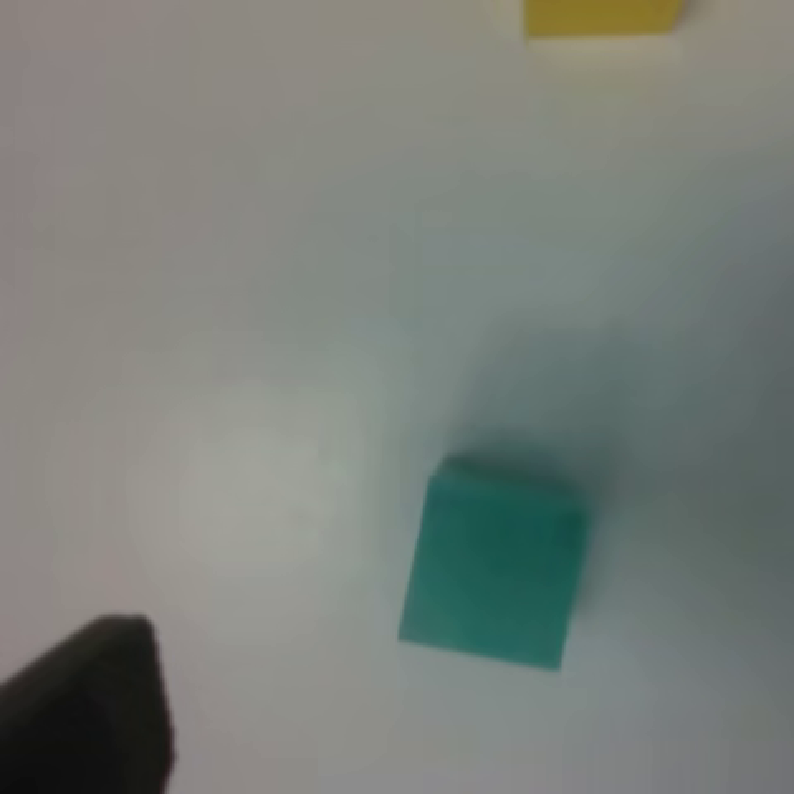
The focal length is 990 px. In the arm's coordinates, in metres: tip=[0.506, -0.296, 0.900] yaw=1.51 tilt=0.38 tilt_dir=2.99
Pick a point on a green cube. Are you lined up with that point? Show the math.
Green cube: at (495, 564)
Going straight down, the gripper lands at: (526, 525)
Offset right in the image ≈ -0.008 m
Offset up in the image ≈ -0.010 m
Image right, in the arm's axes = (cos(yaw), sin(yaw)) = (cos(1.51), sin(1.51)) = (0.061, 0.998)
Image up, in the arm's axes = (-sin(yaw), cos(yaw)) = (-0.998, 0.061)
Move = offset right × image right + offset up × image up = -0.008 × (0.061, 0.998) + (-0.010) × (-0.998, 0.061) = (0.009, -0.009) m
New position = tip + move = (0.506, -0.296) + (0.009, -0.009) = (0.515, -0.305) m
Distance to move = √(0.009² + (-0.009)²) = 0.013 m
Lined up (within 0.02 m)? 0.013 < 0.02, so yes
